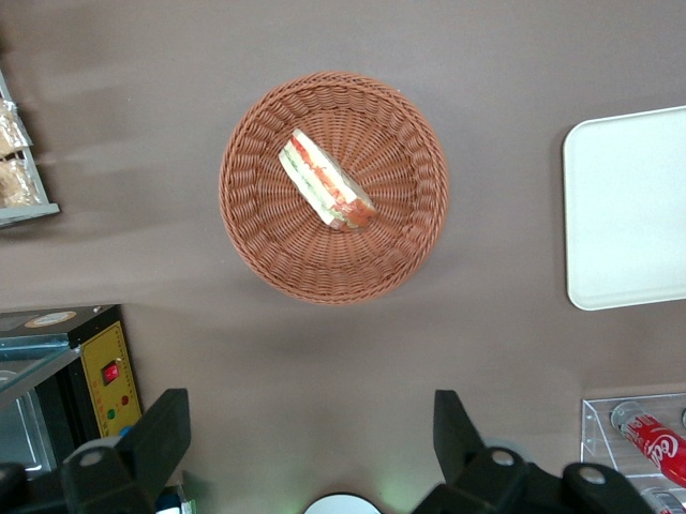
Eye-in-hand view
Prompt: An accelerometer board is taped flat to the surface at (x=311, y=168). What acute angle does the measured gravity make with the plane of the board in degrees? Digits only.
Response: 47

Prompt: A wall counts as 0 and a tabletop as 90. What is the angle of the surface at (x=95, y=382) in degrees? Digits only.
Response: 1

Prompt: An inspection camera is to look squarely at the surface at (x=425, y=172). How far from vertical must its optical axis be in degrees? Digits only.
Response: 63

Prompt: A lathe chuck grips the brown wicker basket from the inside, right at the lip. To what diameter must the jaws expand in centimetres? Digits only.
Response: 27.4

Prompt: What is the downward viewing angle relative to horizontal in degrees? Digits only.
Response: 77

